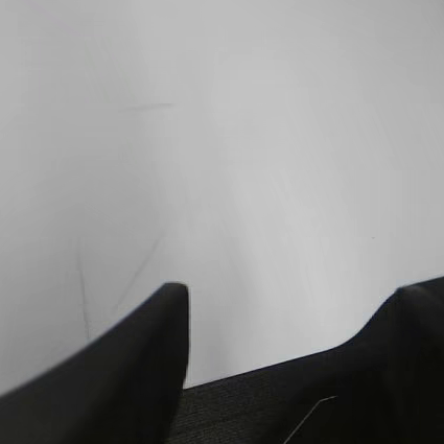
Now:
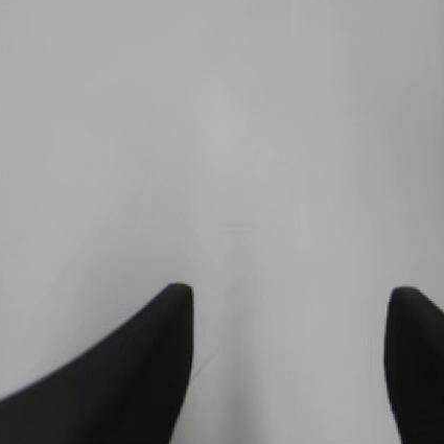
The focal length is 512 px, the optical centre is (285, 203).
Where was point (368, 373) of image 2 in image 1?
[327, 266]
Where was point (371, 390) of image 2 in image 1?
[332, 283]
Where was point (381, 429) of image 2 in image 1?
[347, 321]
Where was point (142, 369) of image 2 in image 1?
on the gripper
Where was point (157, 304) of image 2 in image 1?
on the gripper
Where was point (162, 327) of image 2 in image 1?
on the gripper
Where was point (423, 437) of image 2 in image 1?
on the gripper
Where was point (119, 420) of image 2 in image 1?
on the gripper
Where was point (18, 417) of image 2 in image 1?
on the gripper
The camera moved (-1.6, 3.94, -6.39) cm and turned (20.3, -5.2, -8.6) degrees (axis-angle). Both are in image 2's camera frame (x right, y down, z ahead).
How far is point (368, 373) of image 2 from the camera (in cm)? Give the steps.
Same point in image 1: (327, 266)
Lens distortion: small
Without the rotation = (327, 266) rotated by (-20.3, 5.2, 8.6) degrees = (356, 479)
Shift in y = 479 - 373 = 106 px
Pixels from centre = 479 - 203 = 276 px
Depth = (focal length * move down - pixels from centre * move ahead) / shift = (512 * 3.94 - 276 * (-6.39)) / 106 = (2017.28 - (-1763.64)) / 106 = 3780.92 / 106 = 35.7 cm
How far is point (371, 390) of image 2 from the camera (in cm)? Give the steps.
Same point in image 1: (332, 283)
Lens distortion: small
Without the rotation = (332, 283) rotated by (-20.3, 5.2, 8.6) degrees = (360, 502)
Shift in y = 502 - 390 = 112 px
Pixels from centre = 502 - 203 = 299 px
Depth = (focal length * move down - pixels from centre * move ahead) / shift = (512 * 3.94 - 299 * (-6.39)) / 112 = (2017.28 - (-1910.61)) / 112 = 3927.89 / 112 = 35.1 cm
